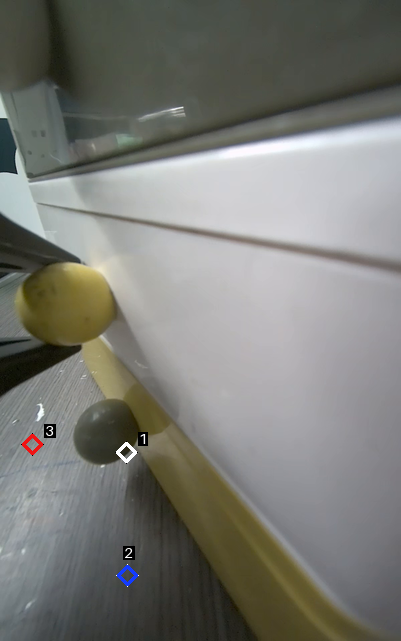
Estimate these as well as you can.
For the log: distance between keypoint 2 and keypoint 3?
8.9 centimeters
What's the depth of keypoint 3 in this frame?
14.0 centimeters
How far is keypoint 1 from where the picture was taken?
10.7 centimeters
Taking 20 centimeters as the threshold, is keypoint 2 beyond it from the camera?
no
